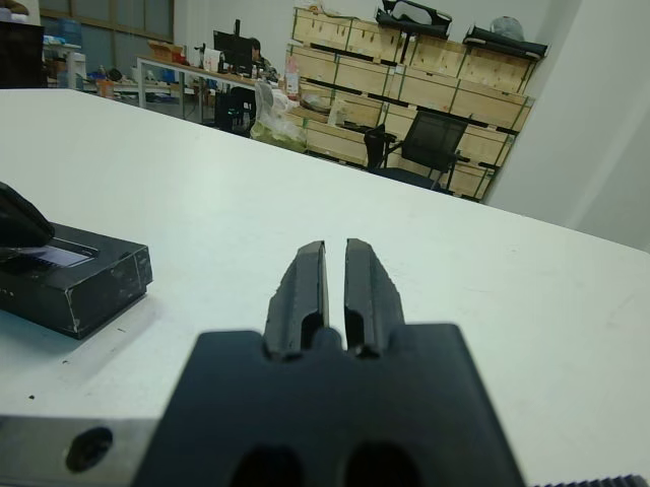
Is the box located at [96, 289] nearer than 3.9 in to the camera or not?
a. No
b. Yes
a. No
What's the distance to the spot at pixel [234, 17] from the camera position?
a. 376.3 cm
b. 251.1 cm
a. 376.3 cm
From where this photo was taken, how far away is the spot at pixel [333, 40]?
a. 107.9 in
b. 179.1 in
a. 107.9 in
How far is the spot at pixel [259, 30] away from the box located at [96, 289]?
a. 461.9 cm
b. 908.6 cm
a. 461.9 cm
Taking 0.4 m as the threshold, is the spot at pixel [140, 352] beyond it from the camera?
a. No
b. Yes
a. No
